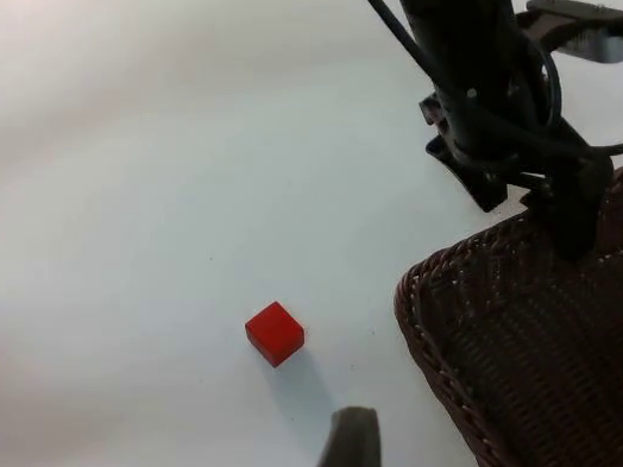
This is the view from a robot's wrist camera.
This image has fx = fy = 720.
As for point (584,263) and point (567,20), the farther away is point (584,263).
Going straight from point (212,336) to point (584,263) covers 28 cm.
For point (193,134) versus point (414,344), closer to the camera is point (414,344).
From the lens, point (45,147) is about 60 cm away.
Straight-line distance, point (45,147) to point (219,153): 14 cm.
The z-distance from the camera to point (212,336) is 51 cm.
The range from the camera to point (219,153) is 60 cm.
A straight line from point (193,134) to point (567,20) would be 30 cm long.
